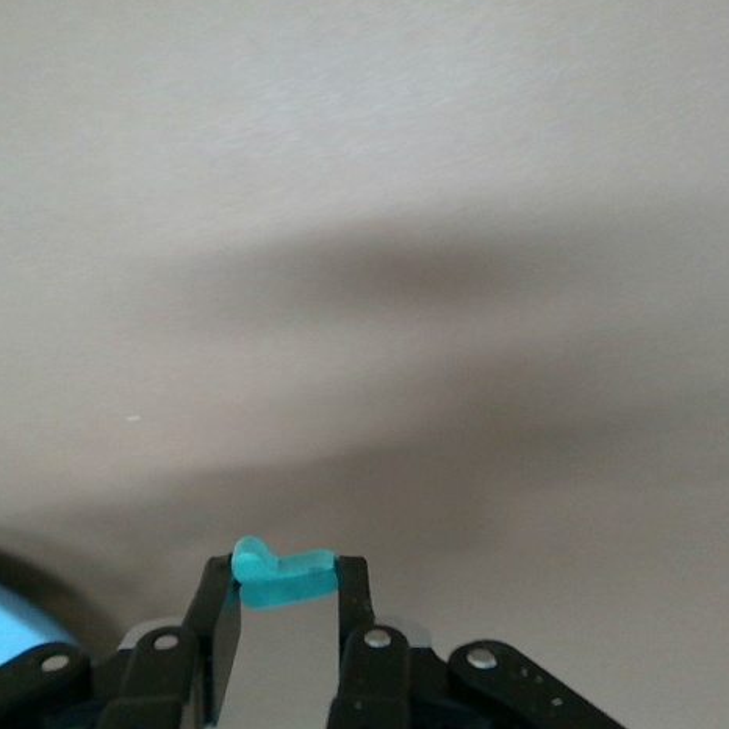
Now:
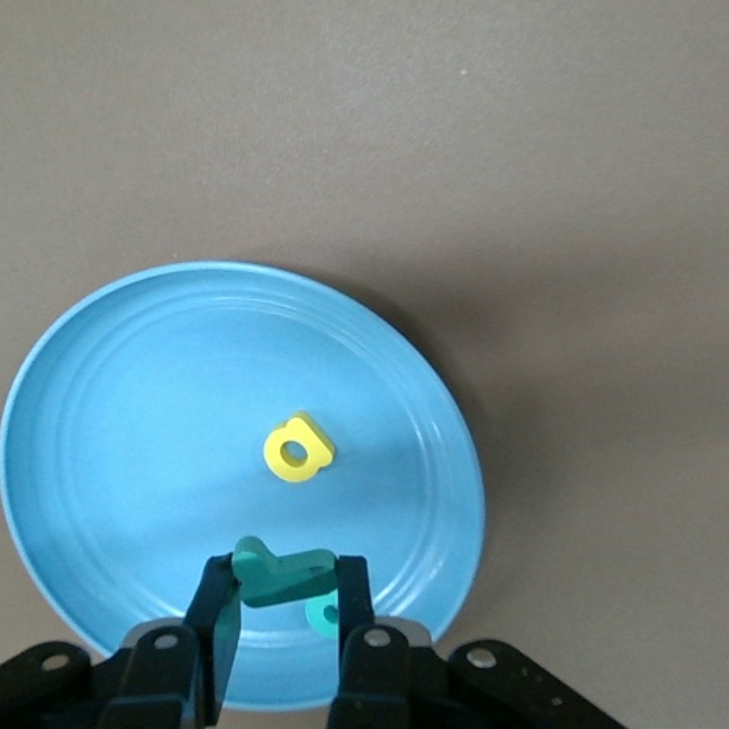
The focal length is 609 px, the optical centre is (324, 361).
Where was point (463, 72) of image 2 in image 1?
[131, 419]
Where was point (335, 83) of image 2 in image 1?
[20, 408]
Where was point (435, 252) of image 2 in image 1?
[110, 555]
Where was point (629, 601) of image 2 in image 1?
out of view
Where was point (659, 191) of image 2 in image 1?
[299, 537]
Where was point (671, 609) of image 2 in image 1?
out of view
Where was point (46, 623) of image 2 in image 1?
out of view
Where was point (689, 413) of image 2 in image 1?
[328, 708]
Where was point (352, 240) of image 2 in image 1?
[38, 533]
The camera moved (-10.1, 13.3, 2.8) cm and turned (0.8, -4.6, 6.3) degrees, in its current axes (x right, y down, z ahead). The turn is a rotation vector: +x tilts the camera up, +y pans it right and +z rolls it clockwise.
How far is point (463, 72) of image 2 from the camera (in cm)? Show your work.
Same point in image 1: (131, 419)
Lens distortion: small
Corrected for the turn = (131, 419) rotated by (-0.8, 4.6, -6.3) degrees = (191, 444)
Disparity in y = 444 − 72 = 372 px
Pixels from centre = 444 − 361 = 83 px
Depth = (focal length × move down − pixels from centre × move ahead) / disparity = (609 × 13.3 − 83 × 2.8) / 372 = (8099.7 − 232.4) / 372 = 7867.3 / 372 = 21.1 cm
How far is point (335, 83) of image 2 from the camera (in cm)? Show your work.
Same point in image 1: (20, 408)
Lens distortion: small
Corrected for the turn = (20, 408) rotated by (-0.8, 4.6, -6.3) degrees = (85, 444)
Disparity in y = 444 − 83 = 361 px
Pixels from centre = 444 − 361 = 83 px
Depth = (focal length × move down − pixels from centre × move ahead) / disparity = (609 × 13.3 − 83 × 2.8) / 361 = (8099.7 − 232.4) / 361 = 7867.3 / 361 = 21.8 cm
